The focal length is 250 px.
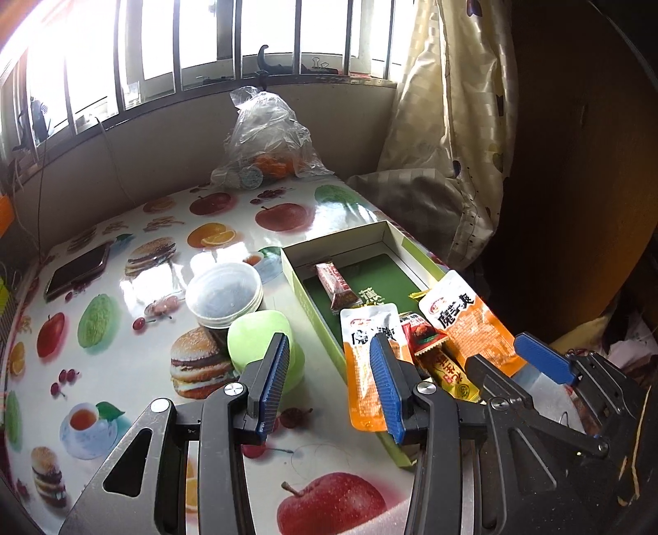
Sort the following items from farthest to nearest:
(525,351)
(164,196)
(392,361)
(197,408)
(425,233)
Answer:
(425,233), (164,196), (525,351), (392,361), (197,408)

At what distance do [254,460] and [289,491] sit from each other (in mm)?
39

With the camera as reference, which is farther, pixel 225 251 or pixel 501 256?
pixel 501 256

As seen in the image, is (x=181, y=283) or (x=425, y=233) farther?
(x=425, y=233)

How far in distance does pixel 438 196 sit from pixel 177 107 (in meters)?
0.657

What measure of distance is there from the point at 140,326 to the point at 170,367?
76mm

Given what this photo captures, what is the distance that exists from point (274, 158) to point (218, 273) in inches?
12.30

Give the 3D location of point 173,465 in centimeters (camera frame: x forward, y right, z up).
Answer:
(4.7, -4.4, -5.4)

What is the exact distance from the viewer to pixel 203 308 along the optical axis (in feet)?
0.622

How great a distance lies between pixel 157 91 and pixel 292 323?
58.0cm

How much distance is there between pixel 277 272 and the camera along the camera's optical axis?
0.995ft

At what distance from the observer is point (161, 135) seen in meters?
0.402

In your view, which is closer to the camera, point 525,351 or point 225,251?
point 525,351

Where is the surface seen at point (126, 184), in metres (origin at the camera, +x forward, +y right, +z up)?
(0.417, -0.460, 0.210)

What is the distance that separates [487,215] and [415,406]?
0.623 metres

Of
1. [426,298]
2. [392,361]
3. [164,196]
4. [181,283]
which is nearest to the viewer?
[392,361]

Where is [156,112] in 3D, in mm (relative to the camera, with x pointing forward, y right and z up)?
(364, -366, 353)

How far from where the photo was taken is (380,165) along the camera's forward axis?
26.21 inches

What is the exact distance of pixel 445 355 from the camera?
0.675ft

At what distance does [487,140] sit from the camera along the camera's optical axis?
0.463 metres

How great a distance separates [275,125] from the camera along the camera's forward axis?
38.6cm

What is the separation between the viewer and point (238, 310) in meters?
0.189

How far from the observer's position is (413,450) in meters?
0.165
